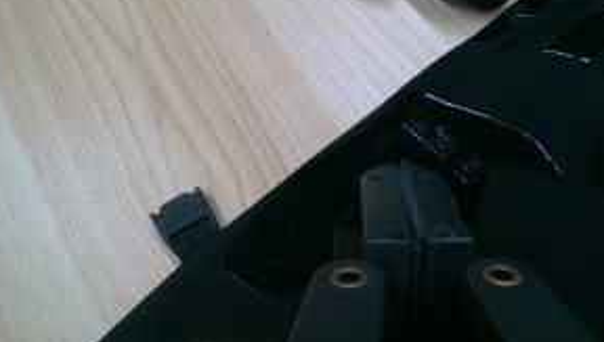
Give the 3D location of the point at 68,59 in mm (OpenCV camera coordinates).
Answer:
(-70, -34, 146)

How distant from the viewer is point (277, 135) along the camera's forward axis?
12.9 centimetres

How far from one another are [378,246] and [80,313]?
80mm

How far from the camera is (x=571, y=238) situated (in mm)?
90

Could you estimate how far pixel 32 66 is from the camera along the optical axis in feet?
0.48

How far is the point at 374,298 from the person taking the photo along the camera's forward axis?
0.06 metres

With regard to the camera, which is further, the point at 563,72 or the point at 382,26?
the point at 382,26

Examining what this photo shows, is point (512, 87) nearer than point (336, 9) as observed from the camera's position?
Yes

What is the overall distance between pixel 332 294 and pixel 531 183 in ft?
0.20

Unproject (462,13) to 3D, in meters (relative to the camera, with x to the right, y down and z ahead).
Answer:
(0.051, -0.050, 0.139)

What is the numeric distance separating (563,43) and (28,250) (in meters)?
0.15

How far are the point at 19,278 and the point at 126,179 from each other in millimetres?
34

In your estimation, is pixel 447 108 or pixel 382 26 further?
pixel 382 26

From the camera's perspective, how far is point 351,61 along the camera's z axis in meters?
0.14

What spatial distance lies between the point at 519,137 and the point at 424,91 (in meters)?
0.03

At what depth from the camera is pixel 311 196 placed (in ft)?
0.33

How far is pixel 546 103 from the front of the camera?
10.7 cm

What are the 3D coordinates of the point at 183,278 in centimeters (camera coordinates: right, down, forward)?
(-2.3, 2.1, 9.3)

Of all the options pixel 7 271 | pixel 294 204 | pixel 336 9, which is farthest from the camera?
pixel 336 9

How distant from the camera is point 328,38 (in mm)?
140

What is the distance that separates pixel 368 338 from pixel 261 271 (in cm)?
4.1

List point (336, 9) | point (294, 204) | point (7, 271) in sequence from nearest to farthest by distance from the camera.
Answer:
point (294, 204) < point (7, 271) < point (336, 9)

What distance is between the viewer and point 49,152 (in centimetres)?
13.4
